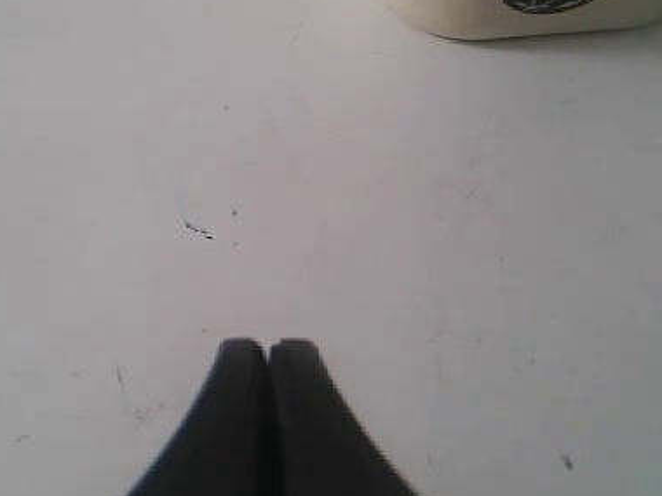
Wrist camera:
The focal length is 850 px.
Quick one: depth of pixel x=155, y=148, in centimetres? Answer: 35.7 centimetres.
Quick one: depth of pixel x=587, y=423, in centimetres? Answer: 27.4 centimetres.
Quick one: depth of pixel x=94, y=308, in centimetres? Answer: 29.4 centimetres.
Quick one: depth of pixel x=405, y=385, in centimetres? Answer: 28.0 centimetres.
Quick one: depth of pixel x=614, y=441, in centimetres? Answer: 27.1 centimetres.
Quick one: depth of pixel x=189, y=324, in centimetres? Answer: 29.1 centimetres.
